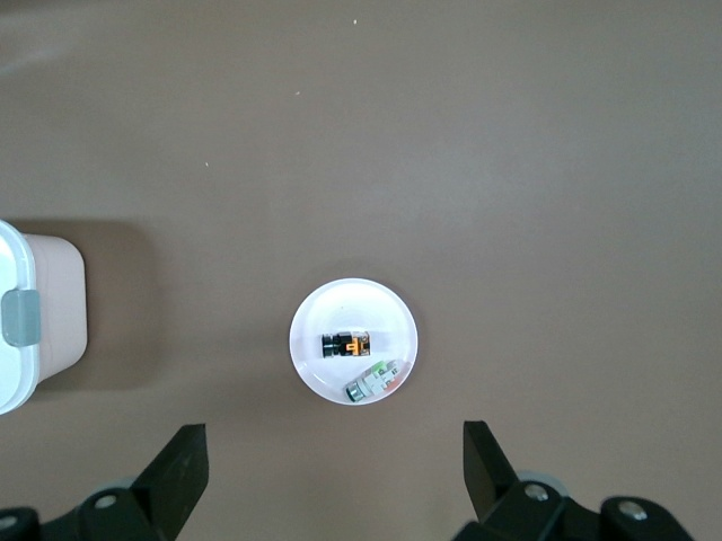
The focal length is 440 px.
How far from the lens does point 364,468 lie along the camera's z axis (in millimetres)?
658

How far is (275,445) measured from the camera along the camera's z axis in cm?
66.1

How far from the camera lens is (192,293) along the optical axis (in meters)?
0.65

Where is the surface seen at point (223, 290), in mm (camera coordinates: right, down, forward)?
(-208, 27, 650)

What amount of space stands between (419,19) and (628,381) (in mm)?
606

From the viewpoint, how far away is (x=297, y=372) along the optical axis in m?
0.65

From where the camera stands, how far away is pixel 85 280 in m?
0.65

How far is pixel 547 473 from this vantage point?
648mm

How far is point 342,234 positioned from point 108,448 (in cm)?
49.0

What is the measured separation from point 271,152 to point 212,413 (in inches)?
15.79

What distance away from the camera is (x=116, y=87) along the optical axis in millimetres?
637

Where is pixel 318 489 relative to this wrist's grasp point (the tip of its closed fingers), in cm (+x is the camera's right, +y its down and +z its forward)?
(-5.8, 27.2, 49.8)

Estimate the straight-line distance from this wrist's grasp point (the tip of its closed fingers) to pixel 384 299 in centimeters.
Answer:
47.6

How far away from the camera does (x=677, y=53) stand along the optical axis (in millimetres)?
605

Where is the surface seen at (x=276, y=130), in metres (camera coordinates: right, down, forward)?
(-0.126, -0.206, 0.632)

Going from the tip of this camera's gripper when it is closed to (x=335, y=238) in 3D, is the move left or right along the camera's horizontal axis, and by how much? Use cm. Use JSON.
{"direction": "left", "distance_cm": 3.0}

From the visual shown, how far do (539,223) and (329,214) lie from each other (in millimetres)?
303

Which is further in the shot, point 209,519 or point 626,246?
point 209,519

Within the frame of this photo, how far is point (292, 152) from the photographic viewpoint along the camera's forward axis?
2.078 ft

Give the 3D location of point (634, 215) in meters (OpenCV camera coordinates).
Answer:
(0.389, -0.081, 0.621)

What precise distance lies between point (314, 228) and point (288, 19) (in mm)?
301

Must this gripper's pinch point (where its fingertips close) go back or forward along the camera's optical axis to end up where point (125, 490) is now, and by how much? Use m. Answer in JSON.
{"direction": "back", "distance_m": 0.056}

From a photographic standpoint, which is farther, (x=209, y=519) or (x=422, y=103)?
(x=209, y=519)

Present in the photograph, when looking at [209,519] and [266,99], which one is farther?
[209,519]

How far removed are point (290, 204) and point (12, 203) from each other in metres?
0.42
